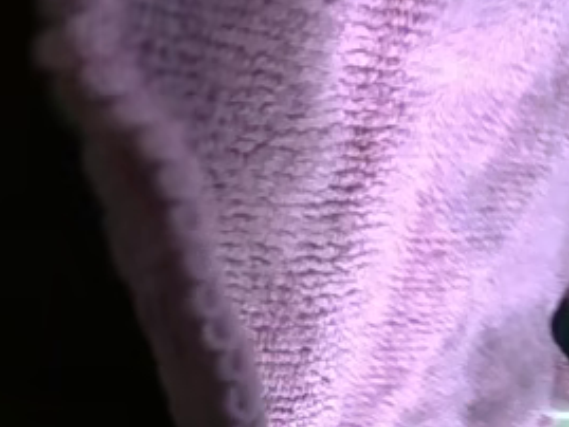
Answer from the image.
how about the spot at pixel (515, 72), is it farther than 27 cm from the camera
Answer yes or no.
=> no
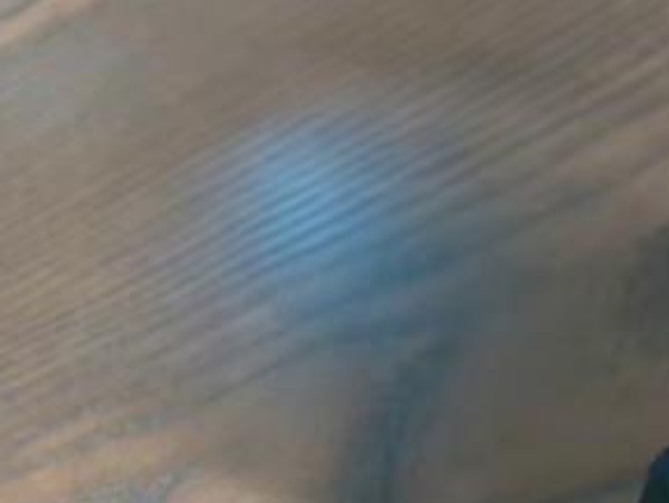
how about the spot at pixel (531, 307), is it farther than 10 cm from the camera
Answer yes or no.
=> yes
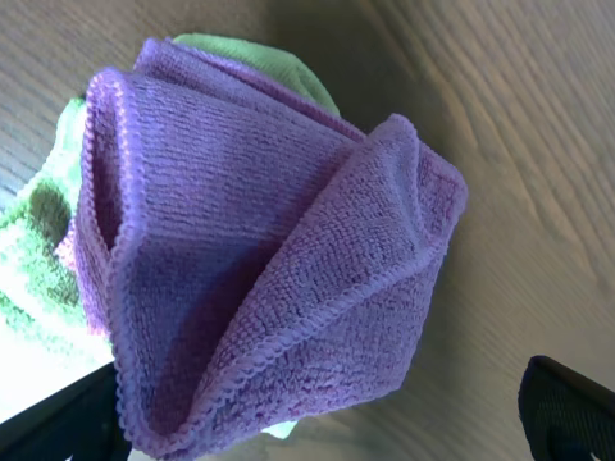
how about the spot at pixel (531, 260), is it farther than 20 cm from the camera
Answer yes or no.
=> yes
